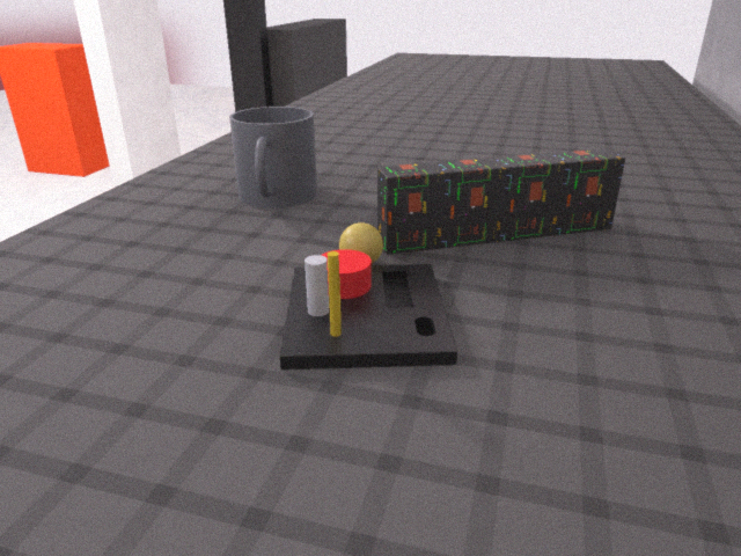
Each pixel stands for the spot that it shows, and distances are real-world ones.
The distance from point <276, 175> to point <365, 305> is 0.25 m.
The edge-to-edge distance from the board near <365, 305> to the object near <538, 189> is 0.04 m.
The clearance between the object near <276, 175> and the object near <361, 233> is 0.13 m.
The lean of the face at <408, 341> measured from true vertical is 90 deg.
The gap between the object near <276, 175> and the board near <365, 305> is 0.14 m.
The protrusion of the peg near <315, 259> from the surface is 0.04 m.
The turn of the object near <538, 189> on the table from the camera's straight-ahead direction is 76 deg.
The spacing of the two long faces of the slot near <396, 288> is 0.02 m.
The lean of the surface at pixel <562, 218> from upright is 0 deg.
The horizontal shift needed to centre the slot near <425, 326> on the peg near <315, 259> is 0.08 m.
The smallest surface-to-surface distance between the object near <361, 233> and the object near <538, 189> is 0.01 m.
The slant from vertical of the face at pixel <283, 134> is 0 deg.
